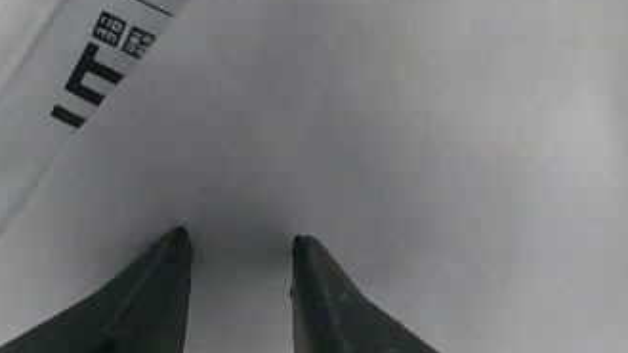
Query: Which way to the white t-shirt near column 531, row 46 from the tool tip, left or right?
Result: Hmm, right.
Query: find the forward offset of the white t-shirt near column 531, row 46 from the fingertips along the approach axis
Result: Approximately 0.030 meters.
